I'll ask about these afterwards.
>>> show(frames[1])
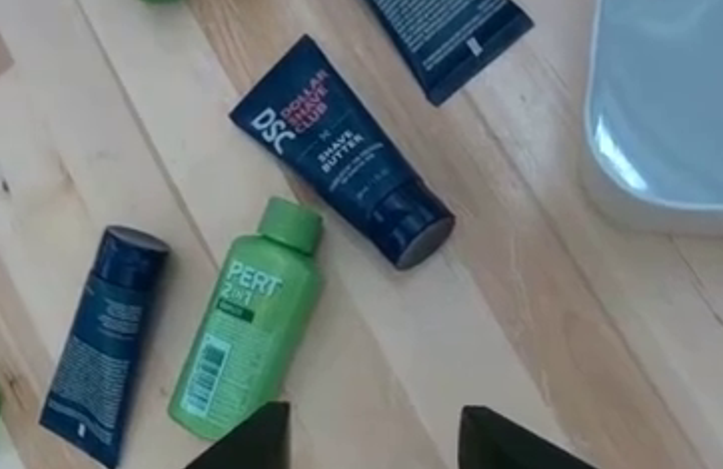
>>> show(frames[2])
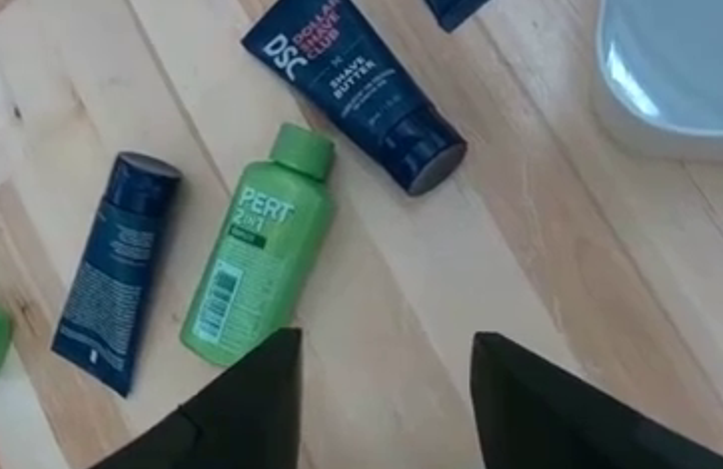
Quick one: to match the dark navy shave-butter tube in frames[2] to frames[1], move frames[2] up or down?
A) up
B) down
B)

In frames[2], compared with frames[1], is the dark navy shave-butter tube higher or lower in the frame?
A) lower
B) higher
B)

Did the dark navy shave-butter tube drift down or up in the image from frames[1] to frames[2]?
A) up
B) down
A)

